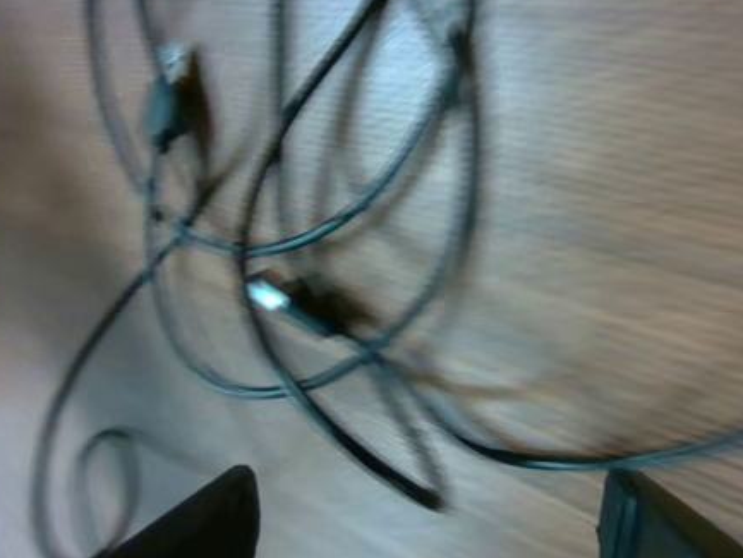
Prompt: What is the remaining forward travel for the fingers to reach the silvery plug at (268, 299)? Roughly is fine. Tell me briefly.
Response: 9 cm forward.

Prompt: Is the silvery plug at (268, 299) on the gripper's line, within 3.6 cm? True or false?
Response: false

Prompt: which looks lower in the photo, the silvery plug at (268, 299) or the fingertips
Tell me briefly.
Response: In the photo, the fingertips appear lower than the silvery plug at (268, 299).

